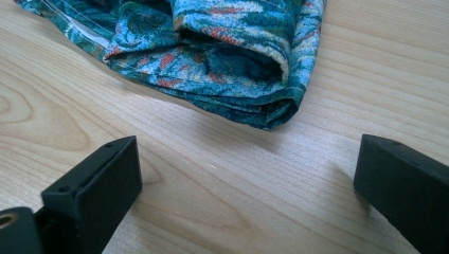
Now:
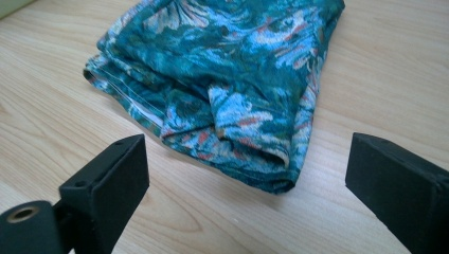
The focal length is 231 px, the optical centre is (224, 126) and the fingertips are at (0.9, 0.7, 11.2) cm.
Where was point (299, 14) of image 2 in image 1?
out of view
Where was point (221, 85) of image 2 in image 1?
out of view
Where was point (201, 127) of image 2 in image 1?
[165, 46]
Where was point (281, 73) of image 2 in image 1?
out of view
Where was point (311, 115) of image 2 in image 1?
[319, 25]
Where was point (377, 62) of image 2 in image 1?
out of view
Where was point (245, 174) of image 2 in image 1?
[225, 103]
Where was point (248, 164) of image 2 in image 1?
[229, 88]
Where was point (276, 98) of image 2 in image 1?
out of view
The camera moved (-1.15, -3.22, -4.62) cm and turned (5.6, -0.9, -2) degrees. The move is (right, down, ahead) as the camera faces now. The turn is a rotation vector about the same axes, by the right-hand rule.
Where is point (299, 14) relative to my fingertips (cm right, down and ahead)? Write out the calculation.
Same point in image 1: out of view, so can't triangulate
Depth ≈ 22.5 cm
Right of the camera ≈ 7.4 cm
Down from the camera ≈ -11.1 cm
Offset = (right, down, depth) - fingertips = (7.4, -11.1, 22.5) - (0.9, 0.7, 11.2) = (6.5, -11.8, 11.3) cm
Between the fingers? no
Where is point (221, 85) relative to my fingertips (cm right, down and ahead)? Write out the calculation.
Same point in image 1: out of view, so can't triangulate
Depth ≈ 15.7 cm
Right of the camera = (x - centre x) × depth / focal length = (221 - 224) × 15.7 / 231 = -0.2 cm
Down from the camera = (y - centre y) × depth / focal length = (85 - 126) × 15.7 / 231 = -2.8 cm
Offset = (right, down, depth) - fingertips = (-0.2, -2.8, 15.7) - (0.9, 0.7, 11.2) = (-1.1, -3.5, 4.5) cm
Between the fingers? no
